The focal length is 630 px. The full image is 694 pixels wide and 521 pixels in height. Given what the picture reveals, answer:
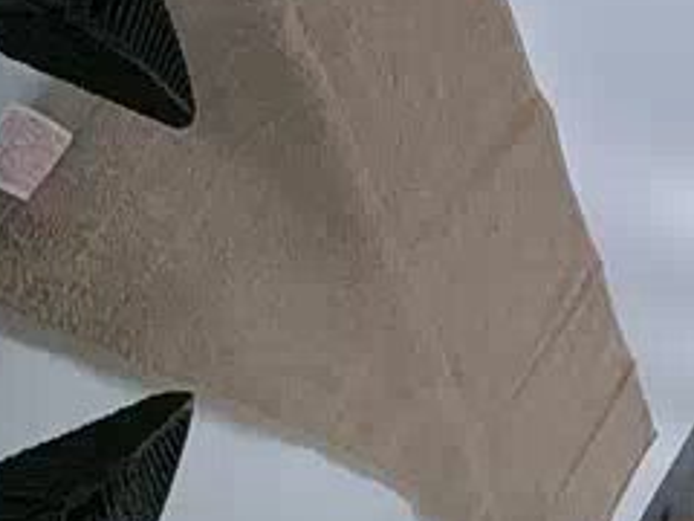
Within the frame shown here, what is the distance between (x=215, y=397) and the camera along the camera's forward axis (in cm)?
31.3

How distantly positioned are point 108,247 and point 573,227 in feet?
1.14

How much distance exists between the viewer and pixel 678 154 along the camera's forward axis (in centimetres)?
58.1

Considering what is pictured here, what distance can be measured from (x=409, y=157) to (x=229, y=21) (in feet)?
0.40

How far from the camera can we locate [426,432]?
41.7cm

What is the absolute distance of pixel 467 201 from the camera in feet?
1.25

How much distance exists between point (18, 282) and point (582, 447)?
0.53 meters

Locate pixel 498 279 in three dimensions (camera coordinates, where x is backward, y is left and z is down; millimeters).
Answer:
(-424, -106, 13)

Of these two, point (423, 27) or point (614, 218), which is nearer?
point (423, 27)

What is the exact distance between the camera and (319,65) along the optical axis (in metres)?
0.29

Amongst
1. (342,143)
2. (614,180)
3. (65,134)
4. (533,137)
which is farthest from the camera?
(614,180)

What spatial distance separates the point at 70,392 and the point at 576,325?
15.52 inches

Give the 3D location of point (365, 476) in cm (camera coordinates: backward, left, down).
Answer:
(-41.2, -1.4, 14.1)

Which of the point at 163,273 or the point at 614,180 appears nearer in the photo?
the point at 163,273

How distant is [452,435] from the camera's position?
435mm

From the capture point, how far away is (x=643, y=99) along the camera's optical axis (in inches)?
19.86

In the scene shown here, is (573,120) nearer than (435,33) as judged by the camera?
No

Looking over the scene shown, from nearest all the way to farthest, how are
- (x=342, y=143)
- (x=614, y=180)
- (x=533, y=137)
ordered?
(x=342, y=143) → (x=533, y=137) → (x=614, y=180)

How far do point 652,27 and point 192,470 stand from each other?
18.27 inches

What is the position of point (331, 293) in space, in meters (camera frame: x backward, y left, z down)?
(-0.333, 0.007, 0.017)

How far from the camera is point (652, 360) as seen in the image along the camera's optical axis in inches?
27.82

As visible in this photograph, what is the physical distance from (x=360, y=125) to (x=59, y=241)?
14.2 centimetres

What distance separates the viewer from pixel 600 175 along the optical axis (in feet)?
1.62
